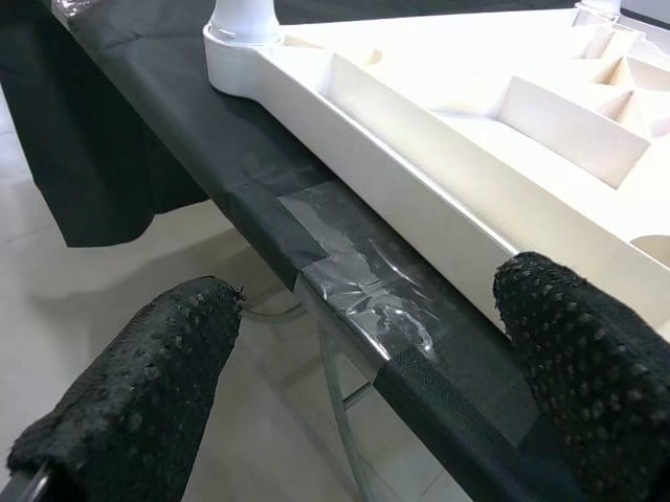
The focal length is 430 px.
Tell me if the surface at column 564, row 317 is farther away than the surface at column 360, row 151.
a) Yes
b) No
b
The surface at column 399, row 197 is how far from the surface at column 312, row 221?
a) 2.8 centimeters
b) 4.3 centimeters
b
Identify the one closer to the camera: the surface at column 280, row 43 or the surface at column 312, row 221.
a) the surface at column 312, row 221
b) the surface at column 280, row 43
a
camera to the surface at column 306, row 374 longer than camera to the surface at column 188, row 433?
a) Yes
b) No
a
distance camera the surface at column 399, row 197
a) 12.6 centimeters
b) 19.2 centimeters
b
